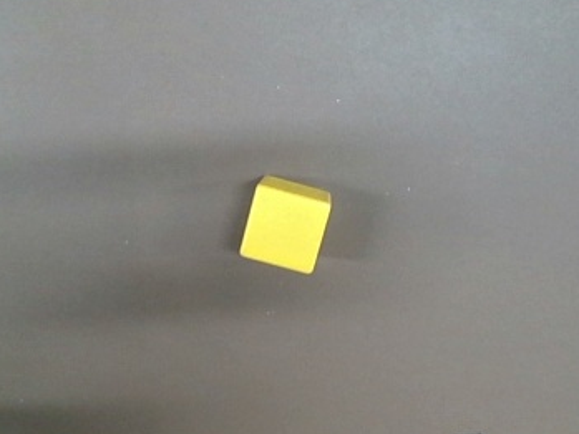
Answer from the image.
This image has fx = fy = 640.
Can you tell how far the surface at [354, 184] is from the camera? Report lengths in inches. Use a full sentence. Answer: The distance from the camera to the surface at [354, 184] is 18.2 inches.
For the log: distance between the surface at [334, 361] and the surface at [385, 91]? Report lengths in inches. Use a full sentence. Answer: The actual distance between the surface at [334, 361] and the surface at [385, 91] is close to 8.1 inches.
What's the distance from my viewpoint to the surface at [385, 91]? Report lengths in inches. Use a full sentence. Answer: The surface at [385, 91] sits 17.6 inches from the camera.
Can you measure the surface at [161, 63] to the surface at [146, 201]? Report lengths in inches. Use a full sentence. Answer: Measured in 3D, the distance from the surface at [161, 63] to the surface at [146, 201] is 3.9 inches.
